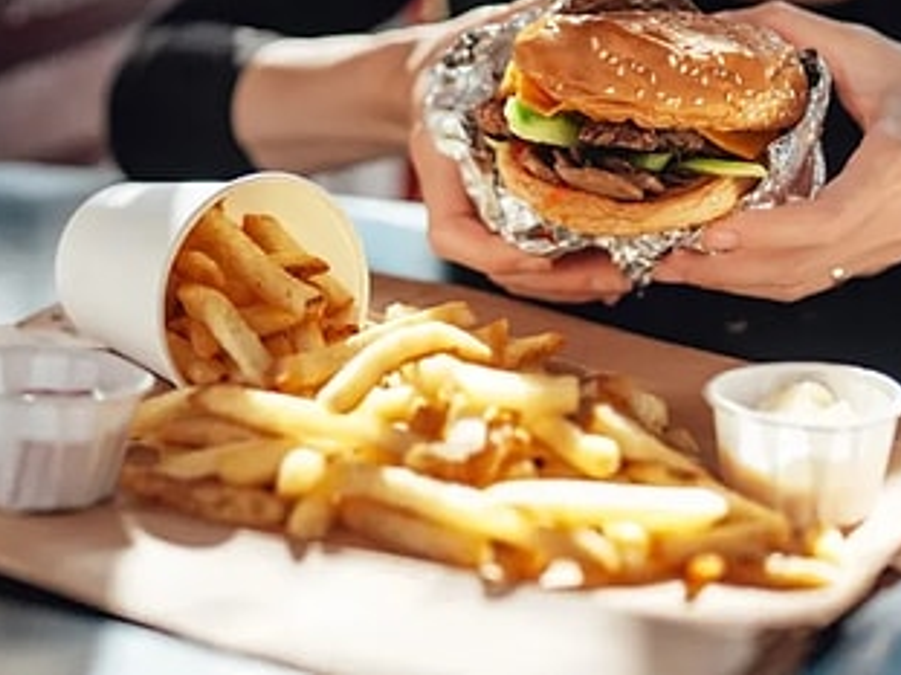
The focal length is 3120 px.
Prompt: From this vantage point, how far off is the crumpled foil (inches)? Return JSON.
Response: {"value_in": 44.2}

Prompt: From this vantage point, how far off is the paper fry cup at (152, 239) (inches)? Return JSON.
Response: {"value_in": 39.5}

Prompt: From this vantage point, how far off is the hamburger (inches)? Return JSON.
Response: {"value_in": 41.0}

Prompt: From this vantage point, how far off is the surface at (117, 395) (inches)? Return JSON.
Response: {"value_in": 35.9}

